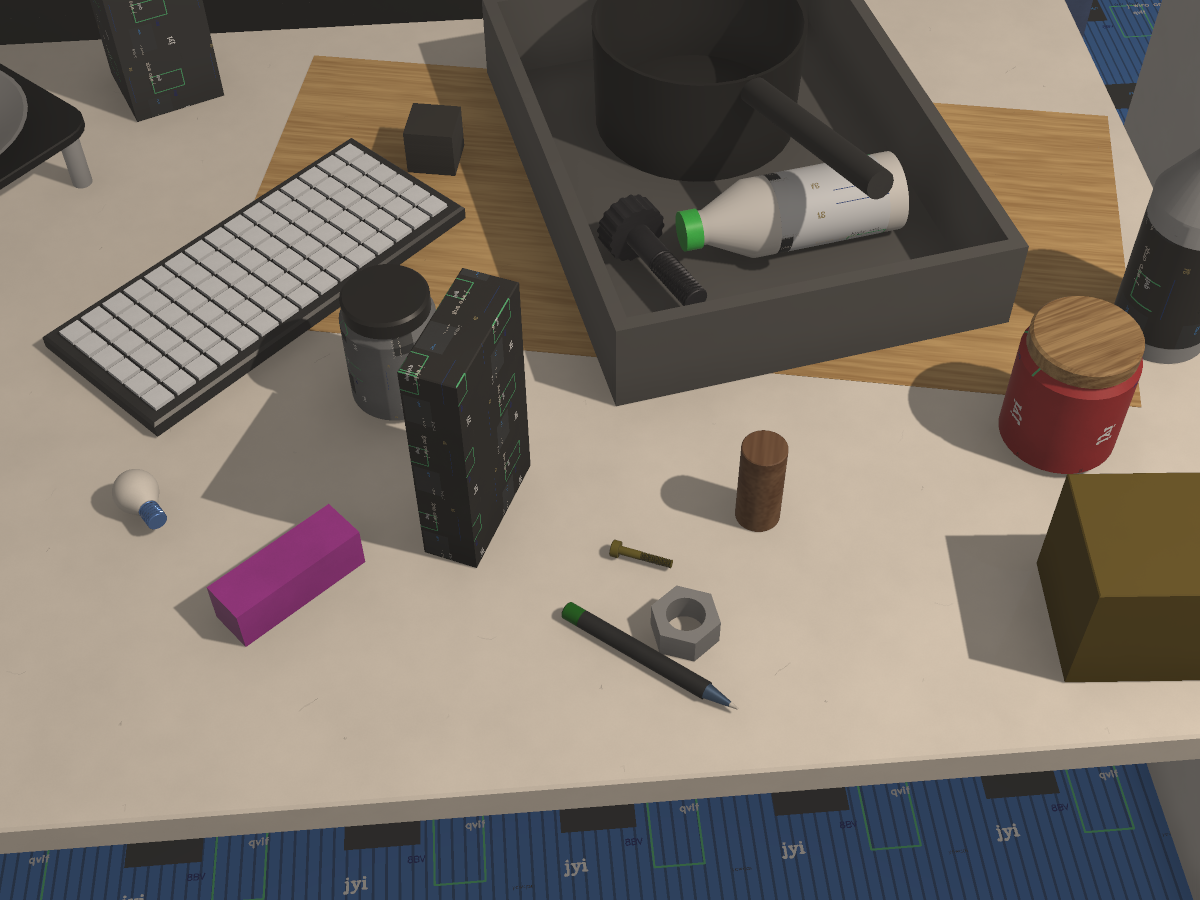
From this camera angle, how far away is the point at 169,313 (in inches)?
45.34

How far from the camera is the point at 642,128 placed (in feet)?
4.061

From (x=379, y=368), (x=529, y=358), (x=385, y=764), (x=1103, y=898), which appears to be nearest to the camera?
(x=385, y=764)

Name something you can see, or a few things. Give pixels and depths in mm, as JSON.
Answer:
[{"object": "bottle", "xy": [794, 211], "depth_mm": 1166}, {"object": "bolt", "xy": [637, 554], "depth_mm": 1020}]

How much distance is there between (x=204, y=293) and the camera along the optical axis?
1.166 meters

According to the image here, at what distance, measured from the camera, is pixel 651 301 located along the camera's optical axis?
1.176m

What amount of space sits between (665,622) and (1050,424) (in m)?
0.288

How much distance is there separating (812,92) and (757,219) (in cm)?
22.8

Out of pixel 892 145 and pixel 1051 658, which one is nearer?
pixel 1051 658

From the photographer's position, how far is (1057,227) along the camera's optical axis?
1230mm

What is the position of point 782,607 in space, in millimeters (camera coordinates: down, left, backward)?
(100, -115, -1003)

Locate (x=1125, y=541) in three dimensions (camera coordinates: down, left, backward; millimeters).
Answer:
(53, -305, -920)

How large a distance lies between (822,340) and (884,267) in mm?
68

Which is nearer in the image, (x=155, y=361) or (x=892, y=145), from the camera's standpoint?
(x=155, y=361)

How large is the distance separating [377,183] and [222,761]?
0.501 meters

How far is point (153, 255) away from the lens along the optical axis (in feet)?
3.992

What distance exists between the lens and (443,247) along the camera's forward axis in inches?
48.03

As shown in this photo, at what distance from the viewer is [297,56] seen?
4.524 ft
